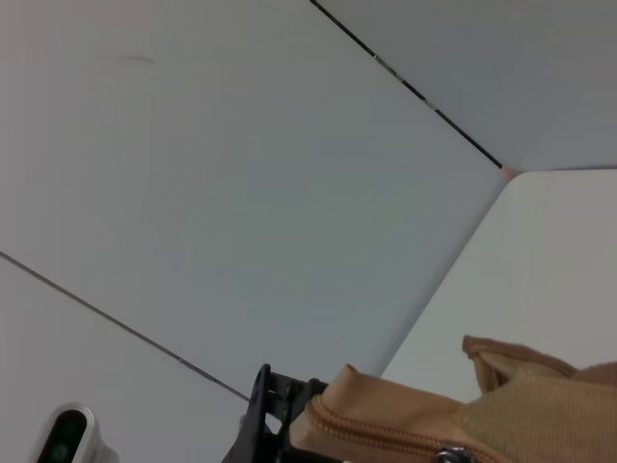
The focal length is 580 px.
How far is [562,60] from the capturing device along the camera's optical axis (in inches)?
19.16

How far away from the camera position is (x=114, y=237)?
598mm

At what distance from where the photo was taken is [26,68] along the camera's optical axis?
56.3 cm

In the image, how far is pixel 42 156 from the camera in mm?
573

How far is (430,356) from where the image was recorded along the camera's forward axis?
63.7cm

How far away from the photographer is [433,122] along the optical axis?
688 millimetres

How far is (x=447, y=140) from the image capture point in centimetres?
69.5

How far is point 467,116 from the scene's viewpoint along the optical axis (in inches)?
25.90

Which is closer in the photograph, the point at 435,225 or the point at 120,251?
the point at 120,251

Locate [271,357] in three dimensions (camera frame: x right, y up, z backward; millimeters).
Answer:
(-49, -140, -658)

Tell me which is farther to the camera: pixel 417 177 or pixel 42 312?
pixel 417 177

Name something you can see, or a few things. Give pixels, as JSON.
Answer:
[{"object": "zipper", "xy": [386, 432]}]

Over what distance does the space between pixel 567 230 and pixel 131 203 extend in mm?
435

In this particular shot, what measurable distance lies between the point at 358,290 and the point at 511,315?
182 mm

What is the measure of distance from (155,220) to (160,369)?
0.16 m

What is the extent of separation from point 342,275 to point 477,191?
0.648 feet

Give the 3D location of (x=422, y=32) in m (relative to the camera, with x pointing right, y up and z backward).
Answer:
(0.104, 0.194, -0.569)
